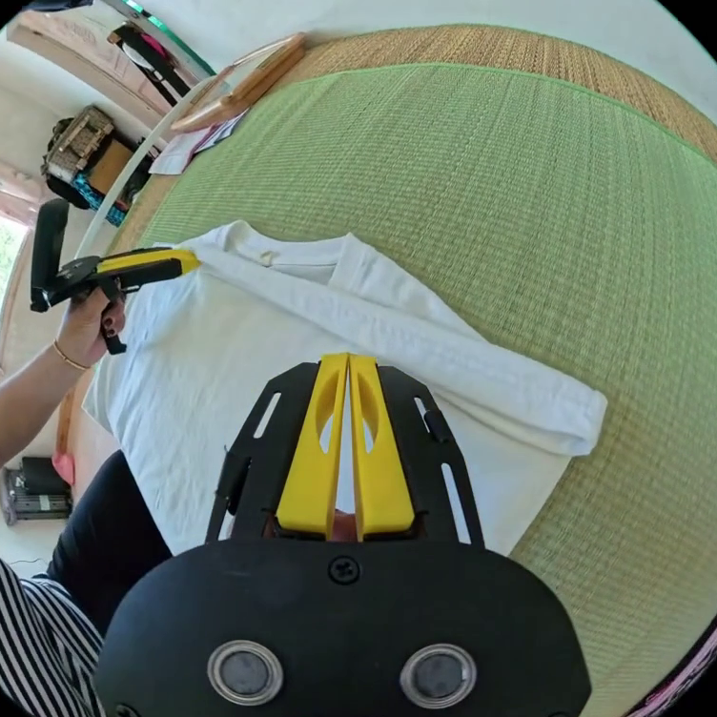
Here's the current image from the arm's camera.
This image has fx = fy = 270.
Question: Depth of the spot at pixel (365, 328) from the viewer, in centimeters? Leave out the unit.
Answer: 18.8

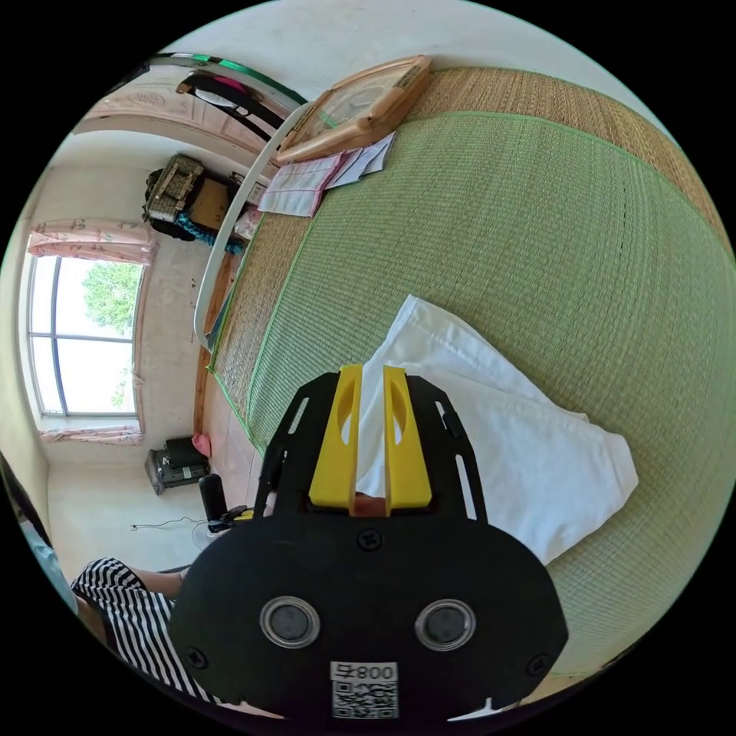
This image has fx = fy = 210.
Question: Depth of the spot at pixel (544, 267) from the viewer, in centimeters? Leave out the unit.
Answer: 14.2

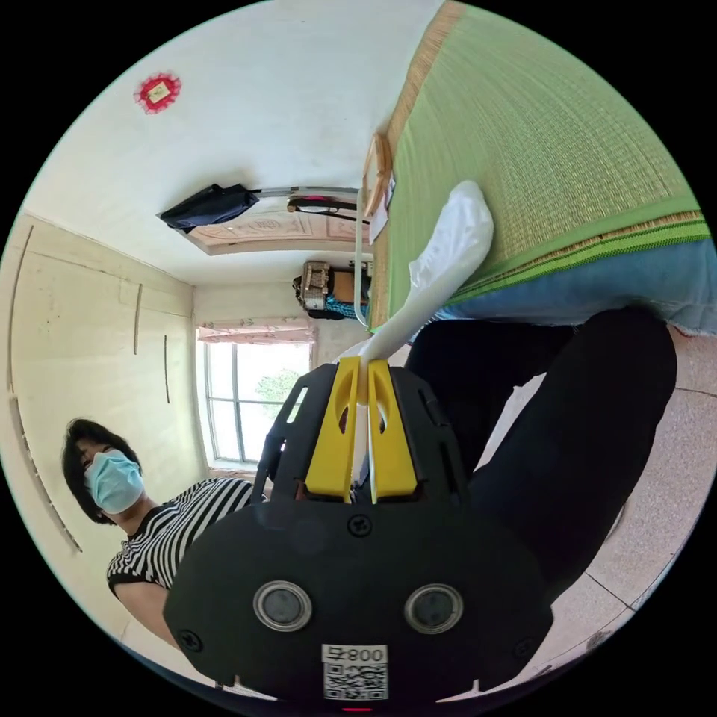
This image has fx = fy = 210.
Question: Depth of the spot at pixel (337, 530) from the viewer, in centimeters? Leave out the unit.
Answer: 4.4

